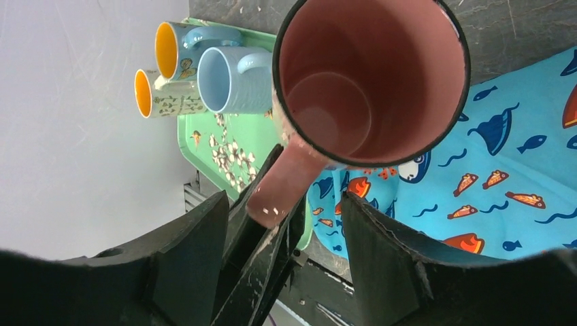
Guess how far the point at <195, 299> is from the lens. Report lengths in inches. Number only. 3.8
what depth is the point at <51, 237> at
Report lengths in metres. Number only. 0.591
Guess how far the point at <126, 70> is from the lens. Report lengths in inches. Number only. 24.2
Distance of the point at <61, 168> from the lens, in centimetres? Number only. 57.7
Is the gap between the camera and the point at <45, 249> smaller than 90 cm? yep
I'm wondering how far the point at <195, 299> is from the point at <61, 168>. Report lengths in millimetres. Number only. 637
